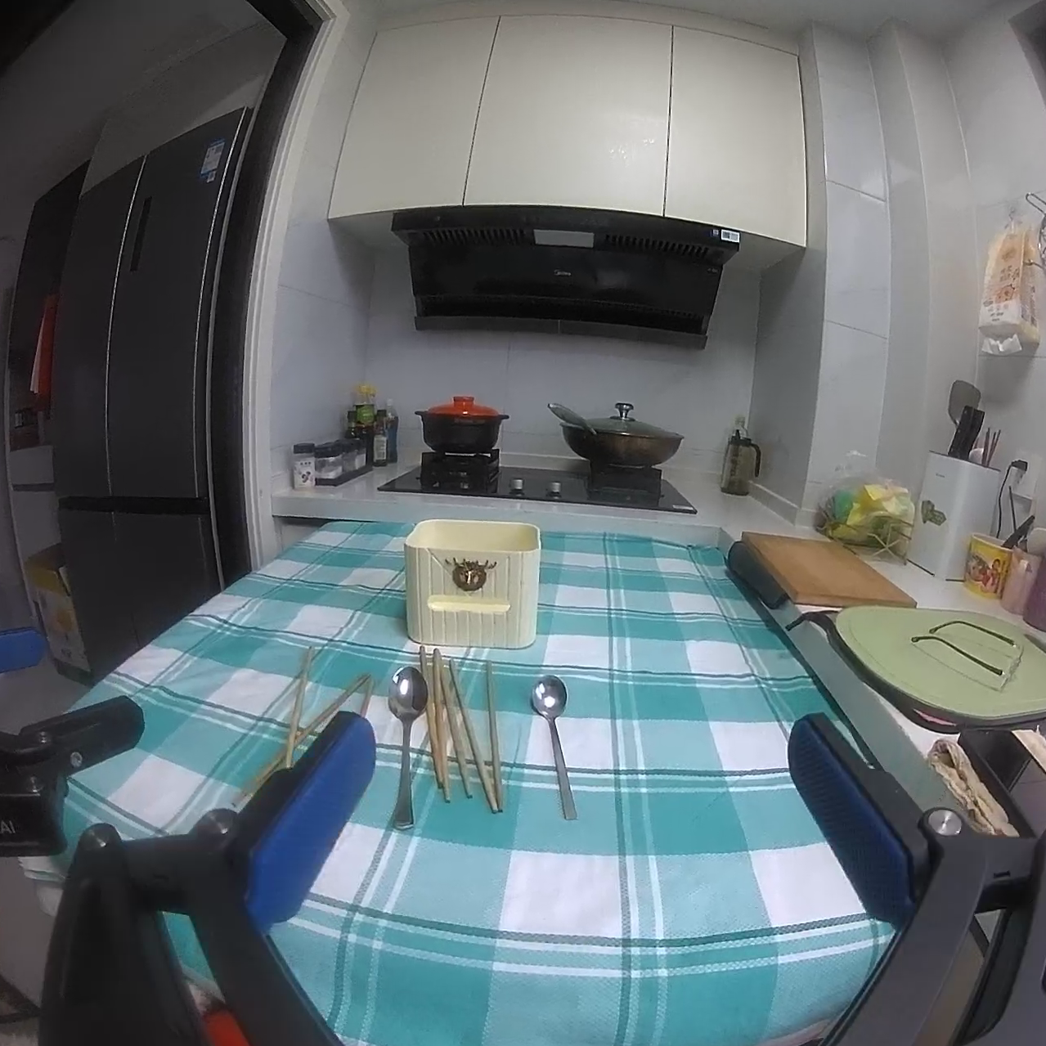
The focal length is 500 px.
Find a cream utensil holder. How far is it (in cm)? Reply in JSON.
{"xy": [472, 573], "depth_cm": 55.2}
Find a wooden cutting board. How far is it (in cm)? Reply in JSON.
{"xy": [817, 570], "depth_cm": 72.1}
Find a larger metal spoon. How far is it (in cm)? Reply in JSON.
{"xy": [549, 695], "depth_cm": 47.9}
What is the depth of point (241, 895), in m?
0.05
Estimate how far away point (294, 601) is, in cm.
64.2
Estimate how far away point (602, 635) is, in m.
0.65
